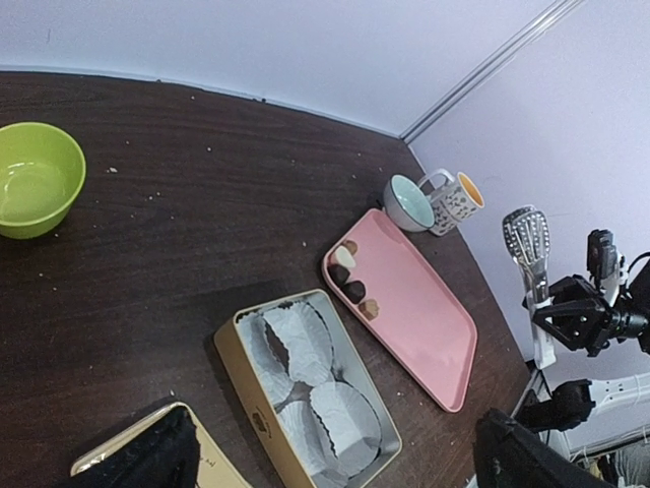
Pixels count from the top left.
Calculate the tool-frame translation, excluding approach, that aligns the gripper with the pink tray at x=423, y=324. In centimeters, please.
13.4 cm to the right, then 22.6 cm down.
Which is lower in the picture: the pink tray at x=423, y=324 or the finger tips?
The finger tips.
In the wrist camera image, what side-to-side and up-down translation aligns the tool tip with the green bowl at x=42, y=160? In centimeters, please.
28.1 cm to the left, then 7.1 cm up.
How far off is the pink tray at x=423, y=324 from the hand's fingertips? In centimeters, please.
44.8 cm.
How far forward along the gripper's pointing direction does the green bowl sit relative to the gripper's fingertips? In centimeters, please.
18.6 cm.
